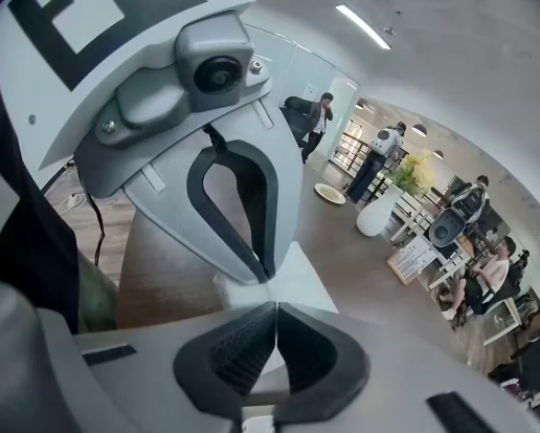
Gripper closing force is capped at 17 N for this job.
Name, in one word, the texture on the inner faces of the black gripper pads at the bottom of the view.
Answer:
Ridged
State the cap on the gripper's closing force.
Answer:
The closing force is capped at 17 N.
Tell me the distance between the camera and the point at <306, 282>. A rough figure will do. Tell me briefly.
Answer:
About 11cm.
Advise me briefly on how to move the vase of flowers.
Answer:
Grip gently and keep it upright.
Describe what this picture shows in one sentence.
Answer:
A wide-angle view shows grey and black grippers over a table with a white vase of yellow flowers and a sign, while several people stand or sit in the room behind.
